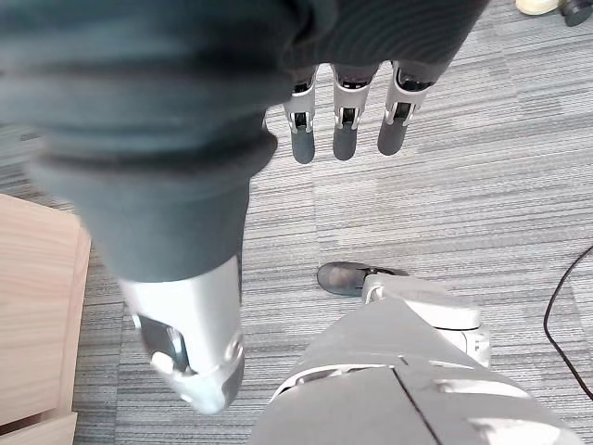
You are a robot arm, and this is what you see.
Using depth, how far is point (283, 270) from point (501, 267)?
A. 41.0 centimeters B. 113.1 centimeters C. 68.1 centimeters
A
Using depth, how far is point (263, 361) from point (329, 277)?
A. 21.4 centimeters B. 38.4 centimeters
A
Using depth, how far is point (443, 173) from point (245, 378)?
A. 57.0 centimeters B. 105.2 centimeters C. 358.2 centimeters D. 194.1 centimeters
A
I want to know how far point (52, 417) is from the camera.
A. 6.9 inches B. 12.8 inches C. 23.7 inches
C
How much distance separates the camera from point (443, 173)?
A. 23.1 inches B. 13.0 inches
A
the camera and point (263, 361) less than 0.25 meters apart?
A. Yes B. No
B
